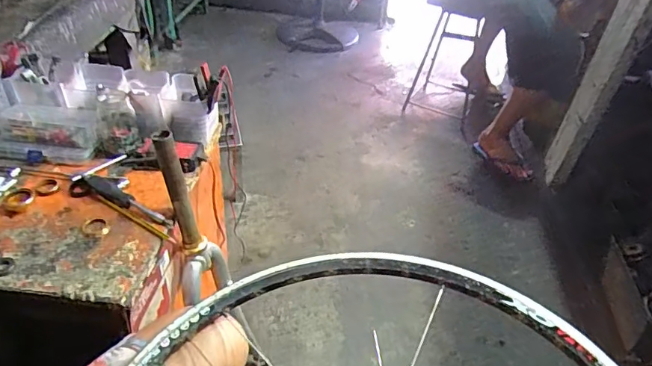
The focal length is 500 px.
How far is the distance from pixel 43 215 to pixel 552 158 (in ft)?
4.846

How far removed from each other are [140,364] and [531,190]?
4.861ft

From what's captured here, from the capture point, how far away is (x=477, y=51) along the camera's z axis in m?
2.069

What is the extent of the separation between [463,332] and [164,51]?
1833 millimetres

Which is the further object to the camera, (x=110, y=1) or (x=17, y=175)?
(x=110, y=1)

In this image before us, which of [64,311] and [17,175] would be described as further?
[64,311]

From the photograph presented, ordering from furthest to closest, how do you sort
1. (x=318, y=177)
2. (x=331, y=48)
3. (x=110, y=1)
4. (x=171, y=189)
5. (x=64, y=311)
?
(x=331, y=48) → (x=318, y=177) → (x=110, y=1) → (x=64, y=311) → (x=171, y=189)

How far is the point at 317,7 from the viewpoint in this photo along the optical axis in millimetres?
2656

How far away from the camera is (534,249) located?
1.464 metres

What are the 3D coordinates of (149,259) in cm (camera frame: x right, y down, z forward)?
(-25.0, 10.8, 70.2)

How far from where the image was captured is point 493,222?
154.6cm

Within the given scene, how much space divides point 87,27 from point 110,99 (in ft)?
1.602

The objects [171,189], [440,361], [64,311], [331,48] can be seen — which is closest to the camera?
[171,189]

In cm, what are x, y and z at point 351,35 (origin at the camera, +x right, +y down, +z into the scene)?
(12.4, -73.3, 246.2)

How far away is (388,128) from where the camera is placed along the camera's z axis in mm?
1930

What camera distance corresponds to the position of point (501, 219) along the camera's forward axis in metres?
1.562

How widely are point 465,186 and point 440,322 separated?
569 millimetres

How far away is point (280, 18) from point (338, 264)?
241.3 centimetres

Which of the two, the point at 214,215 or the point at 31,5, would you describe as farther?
the point at 31,5

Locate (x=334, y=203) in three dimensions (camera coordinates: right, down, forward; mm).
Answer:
(27, 65, 1571)

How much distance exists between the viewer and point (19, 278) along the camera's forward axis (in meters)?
0.657

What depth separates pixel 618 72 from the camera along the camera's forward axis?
1.327 m

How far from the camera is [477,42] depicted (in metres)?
2.049
